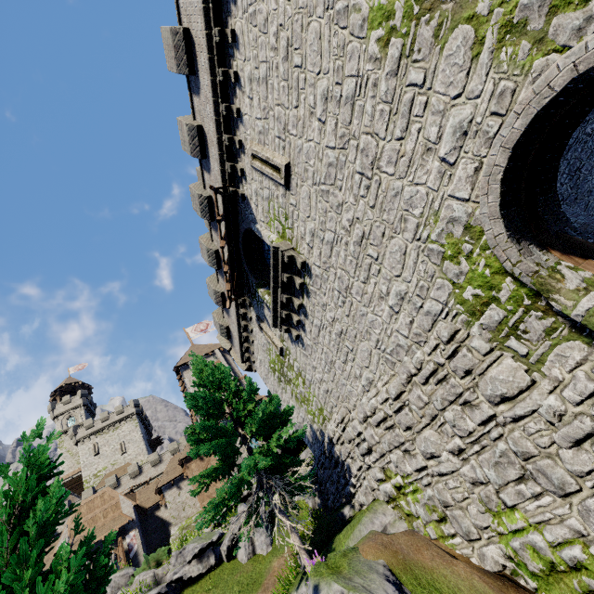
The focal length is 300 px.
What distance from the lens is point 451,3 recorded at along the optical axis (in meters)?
4.34

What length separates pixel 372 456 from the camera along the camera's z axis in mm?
9406

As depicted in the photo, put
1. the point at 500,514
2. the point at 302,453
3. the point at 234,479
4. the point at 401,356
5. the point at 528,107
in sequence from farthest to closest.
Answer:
the point at 302,453
the point at 234,479
the point at 401,356
the point at 500,514
the point at 528,107

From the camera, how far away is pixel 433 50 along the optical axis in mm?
4738

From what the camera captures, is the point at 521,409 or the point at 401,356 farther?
the point at 401,356

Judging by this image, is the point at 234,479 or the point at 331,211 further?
the point at 234,479

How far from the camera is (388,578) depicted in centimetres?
563

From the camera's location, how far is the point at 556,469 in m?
4.77

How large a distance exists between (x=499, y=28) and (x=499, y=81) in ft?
2.03

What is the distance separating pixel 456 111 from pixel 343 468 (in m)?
12.1

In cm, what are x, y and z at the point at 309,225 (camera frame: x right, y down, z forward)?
(39, -220, 920)

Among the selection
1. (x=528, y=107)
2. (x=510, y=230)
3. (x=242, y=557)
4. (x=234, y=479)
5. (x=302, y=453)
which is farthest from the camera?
(x=302, y=453)

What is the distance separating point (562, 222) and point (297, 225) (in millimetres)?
6568

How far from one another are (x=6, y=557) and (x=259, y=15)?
11.4m

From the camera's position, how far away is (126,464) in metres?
50.5

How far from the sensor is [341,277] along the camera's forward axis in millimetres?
8758

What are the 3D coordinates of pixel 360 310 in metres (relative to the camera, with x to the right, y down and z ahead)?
(1.82, 0.39, 8.52)

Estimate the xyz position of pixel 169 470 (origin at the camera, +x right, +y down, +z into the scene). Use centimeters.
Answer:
(-1414, 1918, 3291)

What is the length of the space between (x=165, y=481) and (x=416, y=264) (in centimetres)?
3605

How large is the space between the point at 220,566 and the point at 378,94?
75.1 feet

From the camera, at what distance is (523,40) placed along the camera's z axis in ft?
12.6

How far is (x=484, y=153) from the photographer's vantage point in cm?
464
